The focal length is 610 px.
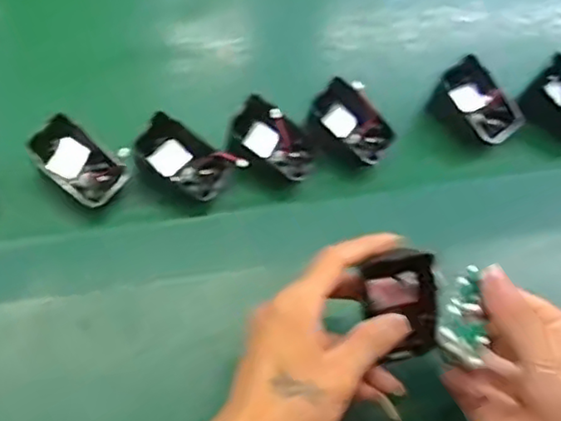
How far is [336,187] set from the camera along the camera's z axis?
51.1 centimetres

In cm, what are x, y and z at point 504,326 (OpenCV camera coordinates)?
(12.3, 6.9, 37.3)

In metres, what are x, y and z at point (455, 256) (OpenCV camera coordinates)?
(0.136, 0.042, 0.536)

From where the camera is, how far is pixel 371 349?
0.35 metres

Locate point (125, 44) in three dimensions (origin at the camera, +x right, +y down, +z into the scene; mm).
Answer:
(-196, -202, 772)

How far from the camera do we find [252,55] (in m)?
0.88

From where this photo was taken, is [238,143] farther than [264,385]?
Yes

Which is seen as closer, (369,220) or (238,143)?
(238,143)

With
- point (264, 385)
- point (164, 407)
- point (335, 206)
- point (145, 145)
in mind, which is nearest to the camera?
point (264, 385)

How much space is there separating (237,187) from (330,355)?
0.18 meters

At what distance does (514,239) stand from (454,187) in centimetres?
6.4

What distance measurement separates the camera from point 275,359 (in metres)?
0.33

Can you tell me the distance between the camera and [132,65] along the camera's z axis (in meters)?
0.79

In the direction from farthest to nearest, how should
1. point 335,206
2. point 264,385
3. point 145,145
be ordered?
point 335,206 → point 145,145 → point 264,385

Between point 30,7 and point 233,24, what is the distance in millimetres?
259

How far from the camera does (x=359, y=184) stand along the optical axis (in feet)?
1.70

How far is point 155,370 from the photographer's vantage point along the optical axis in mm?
401

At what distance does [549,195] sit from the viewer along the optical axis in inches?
21.05

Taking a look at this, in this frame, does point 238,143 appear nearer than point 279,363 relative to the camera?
No

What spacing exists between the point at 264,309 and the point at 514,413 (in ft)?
0.51

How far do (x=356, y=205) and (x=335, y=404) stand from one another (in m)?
0.23

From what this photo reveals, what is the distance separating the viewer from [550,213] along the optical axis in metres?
0.53

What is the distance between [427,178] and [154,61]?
16.56 inches
